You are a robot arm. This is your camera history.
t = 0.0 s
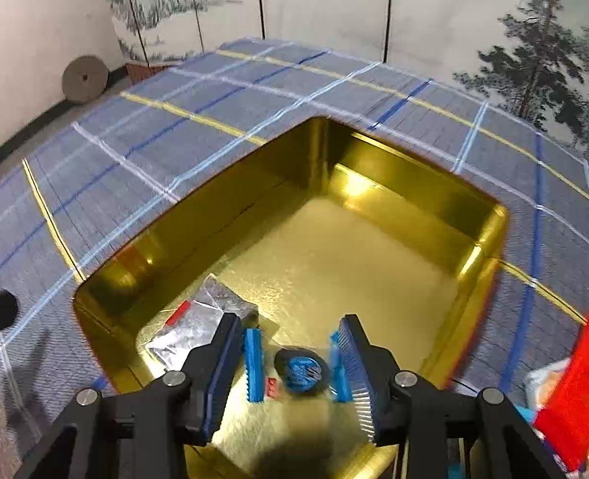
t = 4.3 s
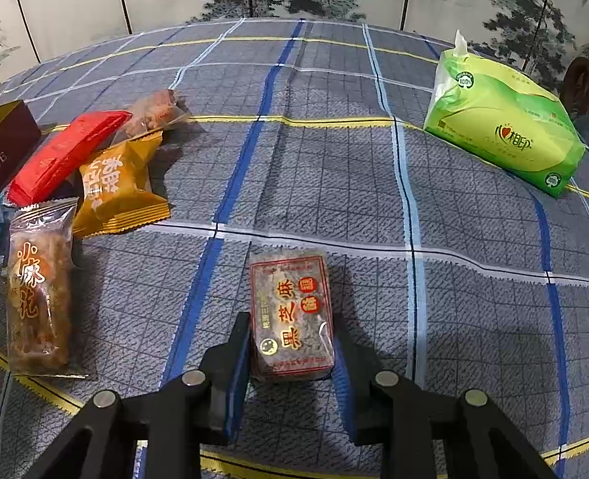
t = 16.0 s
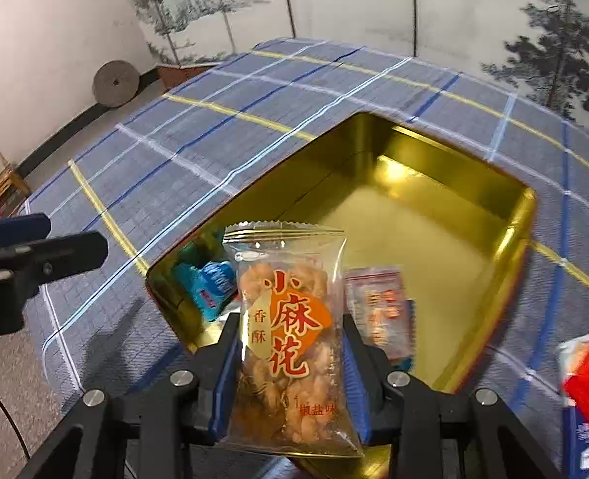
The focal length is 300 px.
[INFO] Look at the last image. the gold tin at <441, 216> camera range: 9.0 inches
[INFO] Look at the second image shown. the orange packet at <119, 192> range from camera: 5.7 inches
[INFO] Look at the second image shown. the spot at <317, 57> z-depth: 11.7 inches
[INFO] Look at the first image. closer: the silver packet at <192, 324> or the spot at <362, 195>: the silver packet at <192, 324>
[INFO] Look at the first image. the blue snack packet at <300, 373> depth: 5.5 inches
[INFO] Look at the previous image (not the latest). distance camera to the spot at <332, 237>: 6.1 inches
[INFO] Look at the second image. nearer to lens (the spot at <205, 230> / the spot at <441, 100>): the spot at <205, 230>
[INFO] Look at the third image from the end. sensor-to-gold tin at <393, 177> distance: 9.0 inches
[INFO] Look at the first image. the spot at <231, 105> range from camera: 14.2 inches
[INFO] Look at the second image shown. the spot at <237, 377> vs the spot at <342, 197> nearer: the spot at <237, 377>
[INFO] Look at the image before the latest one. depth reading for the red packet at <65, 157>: 6.1 inches
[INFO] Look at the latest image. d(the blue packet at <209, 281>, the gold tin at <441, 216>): 7.4 inches
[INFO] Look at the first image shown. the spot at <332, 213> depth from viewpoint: 9.2 inches
